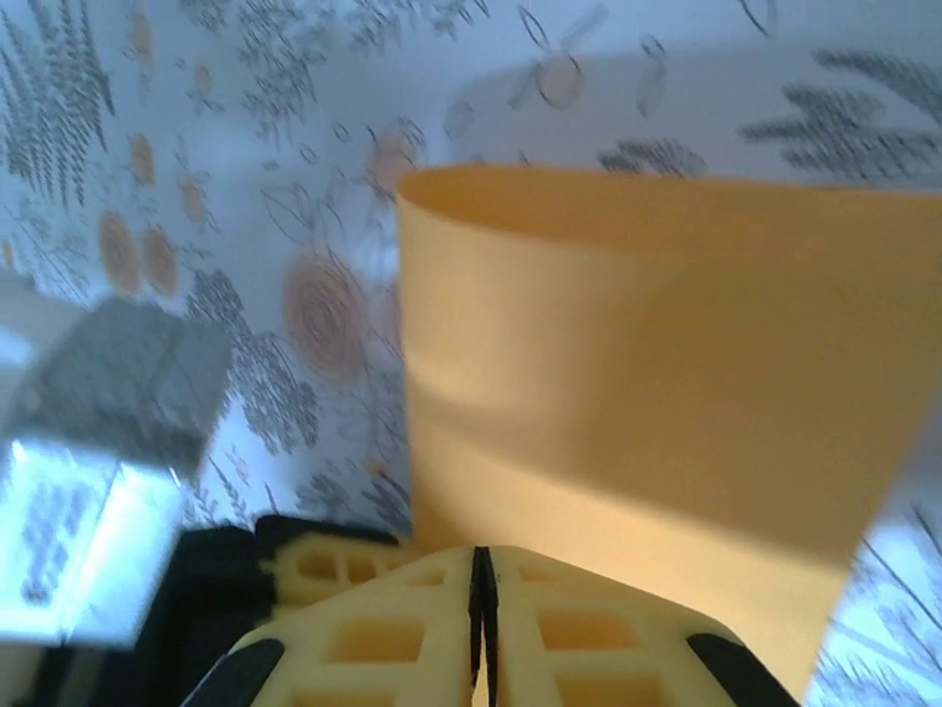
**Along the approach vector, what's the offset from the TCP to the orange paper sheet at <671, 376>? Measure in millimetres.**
24 millimetres

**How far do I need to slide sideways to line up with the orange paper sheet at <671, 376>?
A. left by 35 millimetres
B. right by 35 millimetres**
B

